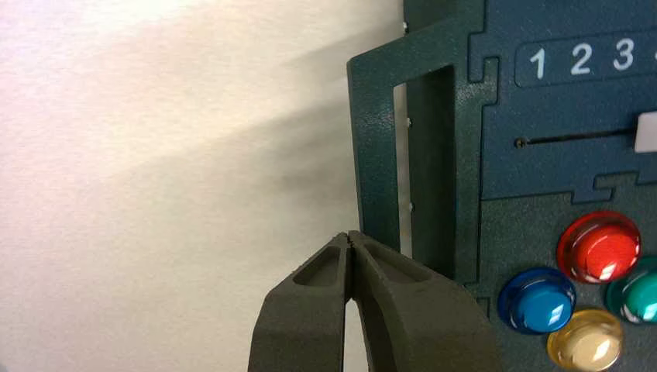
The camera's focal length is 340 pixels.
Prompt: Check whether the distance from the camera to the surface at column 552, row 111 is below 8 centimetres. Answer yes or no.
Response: no

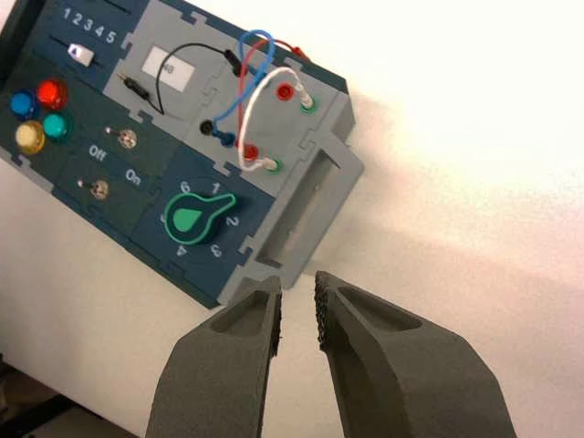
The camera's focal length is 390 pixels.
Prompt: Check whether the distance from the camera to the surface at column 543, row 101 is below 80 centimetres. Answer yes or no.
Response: yes

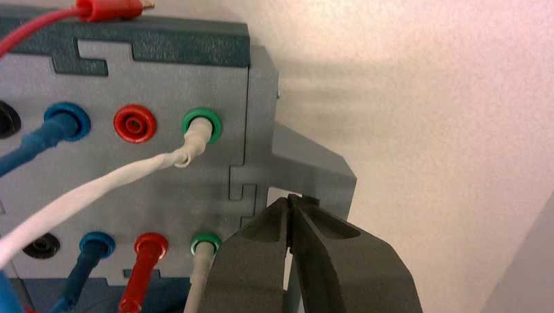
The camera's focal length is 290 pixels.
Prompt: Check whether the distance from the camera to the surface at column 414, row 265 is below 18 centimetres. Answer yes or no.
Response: no

